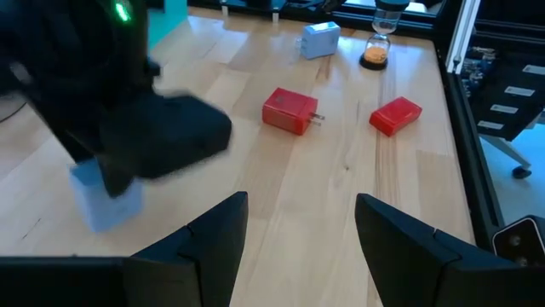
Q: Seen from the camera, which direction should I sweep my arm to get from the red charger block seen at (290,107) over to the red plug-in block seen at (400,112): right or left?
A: right
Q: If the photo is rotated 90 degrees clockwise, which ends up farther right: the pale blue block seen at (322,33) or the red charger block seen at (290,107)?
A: the pale blue block
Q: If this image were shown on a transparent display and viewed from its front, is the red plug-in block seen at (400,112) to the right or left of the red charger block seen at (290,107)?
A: right
